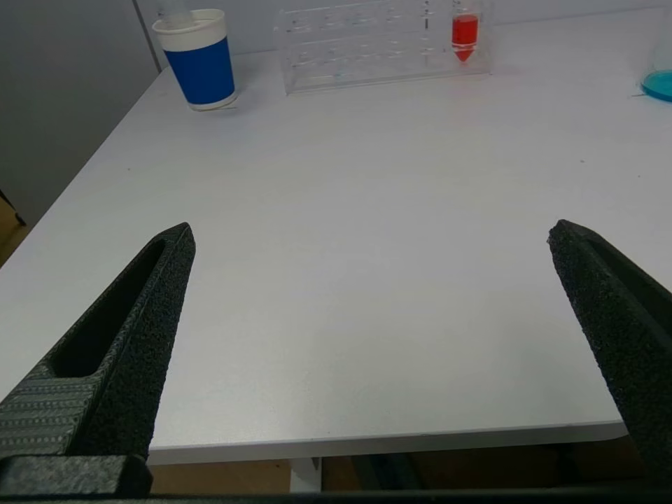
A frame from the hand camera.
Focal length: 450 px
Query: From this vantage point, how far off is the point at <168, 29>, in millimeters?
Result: approximately 488 millimeters
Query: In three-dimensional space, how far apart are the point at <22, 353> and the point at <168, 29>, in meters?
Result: approximately 0.367 meters
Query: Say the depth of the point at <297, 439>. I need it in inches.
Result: approximately 8.6 inches
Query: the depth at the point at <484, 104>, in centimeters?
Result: approximately 43.7 centimeters
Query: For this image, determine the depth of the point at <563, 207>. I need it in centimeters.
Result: approximately 31.5 centimeters
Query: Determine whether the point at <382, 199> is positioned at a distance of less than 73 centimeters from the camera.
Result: yes
